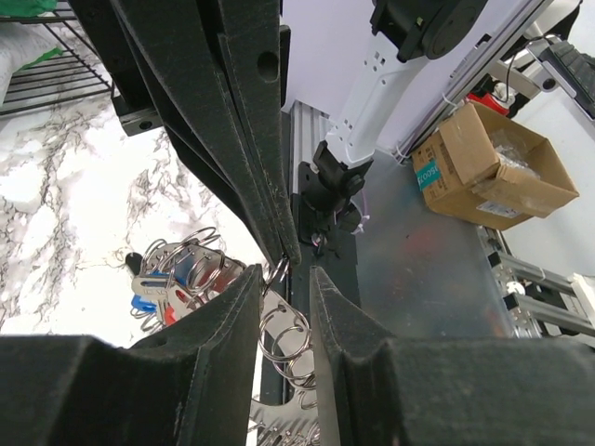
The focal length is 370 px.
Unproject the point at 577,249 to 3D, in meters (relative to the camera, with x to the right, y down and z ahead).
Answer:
(1.480, 0.118, 1.918)

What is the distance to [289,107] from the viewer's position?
85.6 centimetres

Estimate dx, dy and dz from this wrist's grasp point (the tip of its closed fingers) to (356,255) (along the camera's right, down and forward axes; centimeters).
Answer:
(10.7, 3.1, 50.2)

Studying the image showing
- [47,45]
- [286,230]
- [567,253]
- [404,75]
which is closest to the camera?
[286,230]

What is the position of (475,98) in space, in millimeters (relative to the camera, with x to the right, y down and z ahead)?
(684, -505, 1408)

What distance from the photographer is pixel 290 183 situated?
69.1 centimetres

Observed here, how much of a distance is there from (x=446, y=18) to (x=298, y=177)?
1.332 feet

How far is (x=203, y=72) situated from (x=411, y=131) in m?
0.86

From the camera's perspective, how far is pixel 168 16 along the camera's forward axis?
0.10 metres

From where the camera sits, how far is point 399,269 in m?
0.68

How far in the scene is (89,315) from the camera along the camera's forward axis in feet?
1.29

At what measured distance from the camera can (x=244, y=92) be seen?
0.12m

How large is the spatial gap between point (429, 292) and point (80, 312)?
0.57 meters

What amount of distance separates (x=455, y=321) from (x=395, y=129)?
0.47m

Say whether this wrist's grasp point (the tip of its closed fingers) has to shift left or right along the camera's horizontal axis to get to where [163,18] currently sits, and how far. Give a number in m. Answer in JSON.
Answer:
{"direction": "left", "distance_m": 0.032}

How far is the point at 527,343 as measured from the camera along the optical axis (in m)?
0.03

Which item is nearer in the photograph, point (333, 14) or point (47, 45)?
point (47, 45)

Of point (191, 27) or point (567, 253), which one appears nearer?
point (191, 27)

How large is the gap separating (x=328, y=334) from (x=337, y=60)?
798 mm

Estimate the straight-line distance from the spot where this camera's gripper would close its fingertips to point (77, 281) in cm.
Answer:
36.0

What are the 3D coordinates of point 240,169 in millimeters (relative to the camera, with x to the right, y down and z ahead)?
(-22, -21, 133)

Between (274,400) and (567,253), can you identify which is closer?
(274,400)

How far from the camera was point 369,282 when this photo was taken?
0.63 metres

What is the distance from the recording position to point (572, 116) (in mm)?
2134

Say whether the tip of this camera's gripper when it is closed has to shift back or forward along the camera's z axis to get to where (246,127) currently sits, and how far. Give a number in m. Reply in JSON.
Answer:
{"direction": "back", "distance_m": 0.020}

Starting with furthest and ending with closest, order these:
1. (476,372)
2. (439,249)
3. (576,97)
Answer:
1. (439,249)
2. (576,97)
3. (476,372)

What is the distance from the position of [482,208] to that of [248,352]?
858 millimetres
